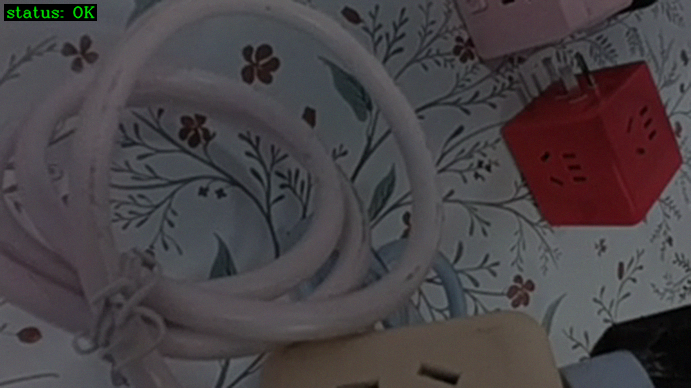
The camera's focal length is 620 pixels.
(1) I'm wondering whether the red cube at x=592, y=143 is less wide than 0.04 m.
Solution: Nope
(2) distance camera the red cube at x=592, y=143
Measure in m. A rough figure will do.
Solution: That's 0.26 m.
